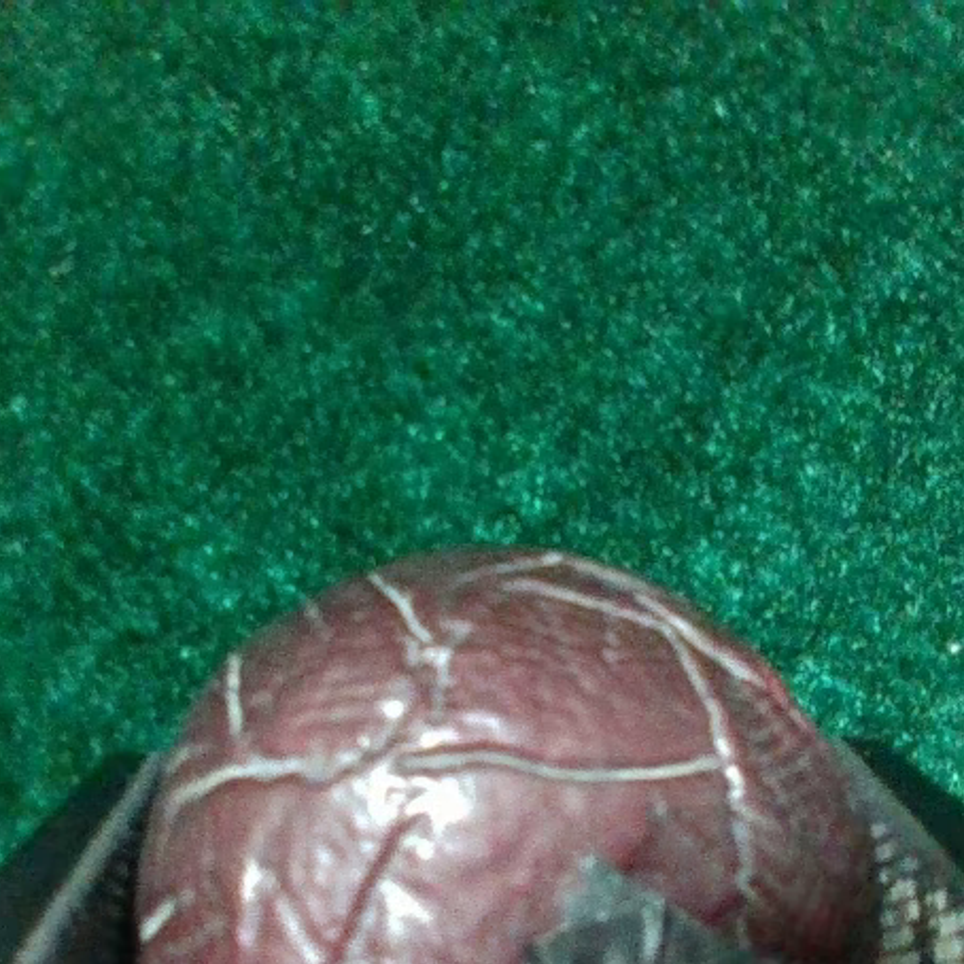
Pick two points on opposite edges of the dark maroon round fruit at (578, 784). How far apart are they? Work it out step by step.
Physical size ≈ 4.9 cm
Edge pixels: (162, 784), (844, 784)
Size in the image = 844 − 162 = 682 px
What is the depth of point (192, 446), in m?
0.13
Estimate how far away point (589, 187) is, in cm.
13.3
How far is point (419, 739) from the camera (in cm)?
8.3
